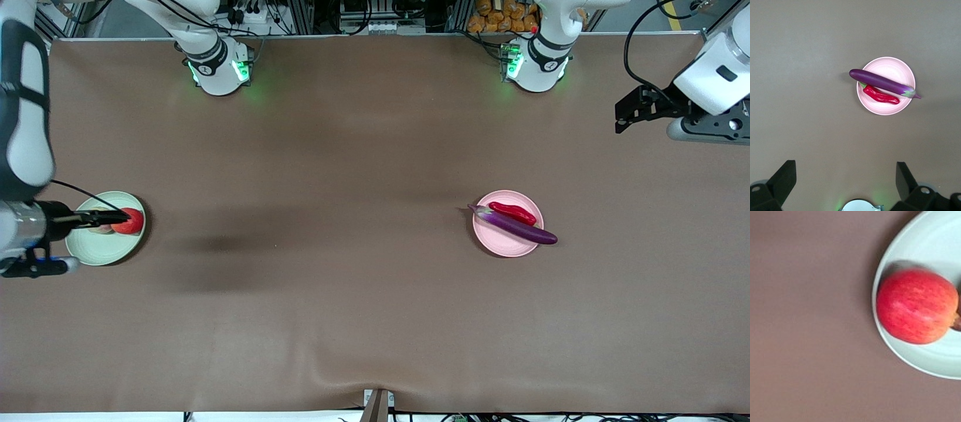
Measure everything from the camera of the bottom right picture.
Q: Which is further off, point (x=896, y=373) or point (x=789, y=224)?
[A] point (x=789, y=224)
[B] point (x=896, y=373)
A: B
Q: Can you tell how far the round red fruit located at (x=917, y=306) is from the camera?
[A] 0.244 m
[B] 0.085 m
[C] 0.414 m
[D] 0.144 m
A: C
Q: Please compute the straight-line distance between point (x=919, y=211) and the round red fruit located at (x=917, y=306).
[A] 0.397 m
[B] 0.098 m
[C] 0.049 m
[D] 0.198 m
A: B
